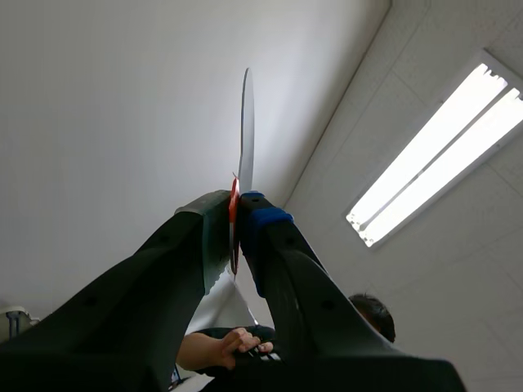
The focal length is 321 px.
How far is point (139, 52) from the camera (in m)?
1.02
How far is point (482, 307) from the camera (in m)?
1.59
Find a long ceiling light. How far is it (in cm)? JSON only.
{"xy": [433, 155], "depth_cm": 152.8}
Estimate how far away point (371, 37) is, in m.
1.57
